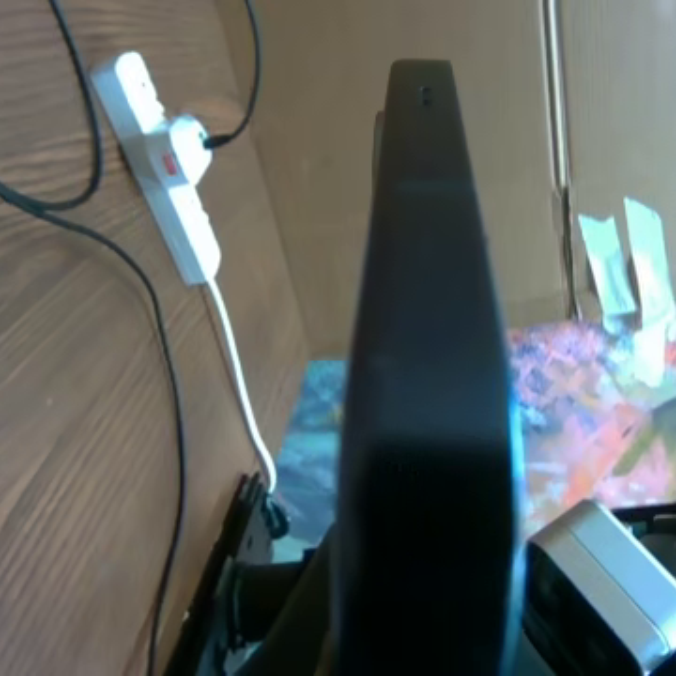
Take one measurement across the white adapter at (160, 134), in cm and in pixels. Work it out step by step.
Actual size ≈ 19.9 cm
Opposite edges: (122, 54), (219, 257)
Size in pixels = √((219 - 122)² + (257 - 54)²) = 225 px
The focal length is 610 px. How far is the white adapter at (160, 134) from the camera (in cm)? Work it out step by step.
Depth = focal length × actual size / size in pixels = 610 × 19.9 / 225 = 54.0 cm
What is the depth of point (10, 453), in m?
0.34
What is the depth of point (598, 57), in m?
0.82
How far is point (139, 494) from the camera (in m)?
0.46
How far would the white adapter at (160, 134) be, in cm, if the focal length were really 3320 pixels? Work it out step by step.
Depth = focal length × actual size / size in pixels = 3320 × 19.9 / 225 = 293.6 cm
